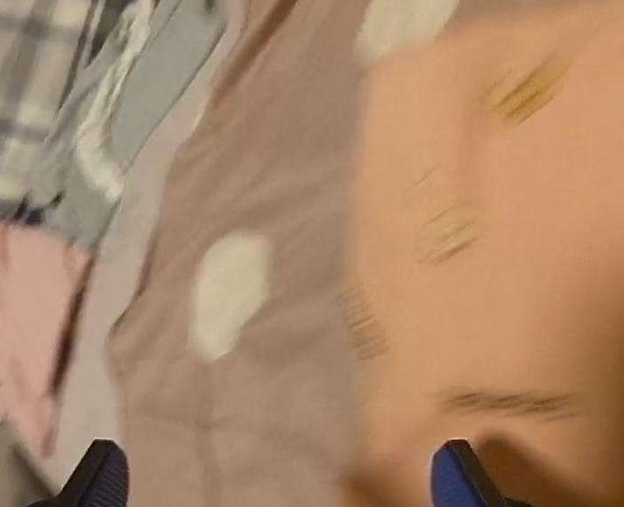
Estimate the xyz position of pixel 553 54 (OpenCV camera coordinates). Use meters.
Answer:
(0.072, -0.060, 0.145)

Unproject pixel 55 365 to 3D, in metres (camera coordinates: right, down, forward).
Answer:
(-0.218, 0.092, 0.425)

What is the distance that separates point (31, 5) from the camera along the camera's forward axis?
0.522 meters

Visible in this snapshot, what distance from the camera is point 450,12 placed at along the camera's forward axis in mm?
244

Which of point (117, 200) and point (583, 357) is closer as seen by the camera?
point (583, 357)

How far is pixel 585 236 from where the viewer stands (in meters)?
0.122

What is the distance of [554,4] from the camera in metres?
0.199

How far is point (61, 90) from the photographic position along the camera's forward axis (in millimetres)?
531

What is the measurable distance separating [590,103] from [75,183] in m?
0.478

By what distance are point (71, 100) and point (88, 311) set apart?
247 millimetres

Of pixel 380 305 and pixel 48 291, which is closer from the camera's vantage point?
pixel 380 305

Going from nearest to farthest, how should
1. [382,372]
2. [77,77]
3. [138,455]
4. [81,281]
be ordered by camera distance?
[382,372] → [138,455] → [81,281] → [77,77]

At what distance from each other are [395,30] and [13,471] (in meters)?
0.626

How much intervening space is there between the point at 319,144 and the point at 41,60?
41.7cm

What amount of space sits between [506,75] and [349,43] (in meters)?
0.154

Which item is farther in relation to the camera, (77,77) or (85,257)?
(77,77)

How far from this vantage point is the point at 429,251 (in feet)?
0.491

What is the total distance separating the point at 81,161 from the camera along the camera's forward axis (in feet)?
1.662

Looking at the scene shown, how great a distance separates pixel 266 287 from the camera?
26.9 cm

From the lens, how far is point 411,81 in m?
0.169

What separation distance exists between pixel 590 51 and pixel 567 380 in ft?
0.304

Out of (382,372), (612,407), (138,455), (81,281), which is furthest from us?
(81,281)

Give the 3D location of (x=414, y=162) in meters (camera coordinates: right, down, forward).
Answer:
(0.030, -0.027, 0.158)
